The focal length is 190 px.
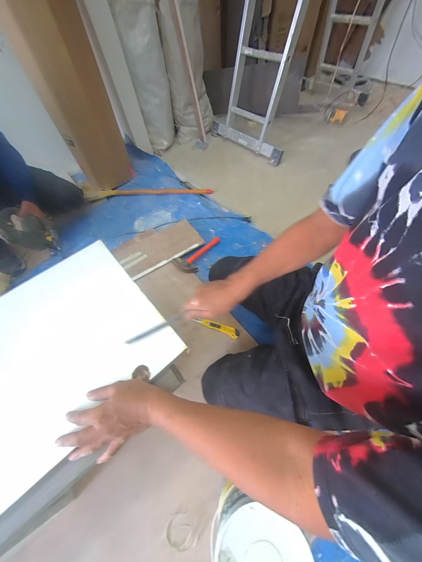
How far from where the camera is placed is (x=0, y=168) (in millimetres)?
781

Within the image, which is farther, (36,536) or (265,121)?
(265,121)

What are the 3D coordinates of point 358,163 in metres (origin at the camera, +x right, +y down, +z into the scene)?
(0.198, -0.158, 0.251)

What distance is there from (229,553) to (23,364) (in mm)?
570

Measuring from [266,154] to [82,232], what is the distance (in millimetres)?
1250

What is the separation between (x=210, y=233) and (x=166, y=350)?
758mm

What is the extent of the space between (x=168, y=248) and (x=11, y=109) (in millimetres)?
1185

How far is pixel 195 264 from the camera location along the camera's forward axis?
2.993ft

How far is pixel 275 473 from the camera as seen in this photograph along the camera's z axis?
0.623 feet

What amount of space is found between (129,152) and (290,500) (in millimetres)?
1708

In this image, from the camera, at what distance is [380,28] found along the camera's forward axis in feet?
4.900

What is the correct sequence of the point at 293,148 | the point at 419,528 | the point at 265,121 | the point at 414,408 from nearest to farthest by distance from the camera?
the point at 419,528
the point at 414,408
the point at 265,121
the point at 293,148

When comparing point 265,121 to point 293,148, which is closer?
point 265,121

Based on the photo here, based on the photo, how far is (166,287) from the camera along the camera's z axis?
2.849ft

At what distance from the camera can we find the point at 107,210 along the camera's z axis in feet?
3.771

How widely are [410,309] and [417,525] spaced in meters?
0.150

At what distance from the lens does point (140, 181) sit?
1.276 meters

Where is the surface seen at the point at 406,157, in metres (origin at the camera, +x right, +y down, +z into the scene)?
(0.188, -0.119, 0.180)

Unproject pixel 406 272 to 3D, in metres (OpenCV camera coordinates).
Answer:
(0.187, -0.008, 0.179)

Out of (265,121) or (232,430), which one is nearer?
(232,430)

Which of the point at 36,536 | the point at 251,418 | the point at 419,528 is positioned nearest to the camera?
the point at 419,528

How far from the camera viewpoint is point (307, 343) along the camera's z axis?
0.400 m

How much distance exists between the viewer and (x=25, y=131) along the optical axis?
1124mm
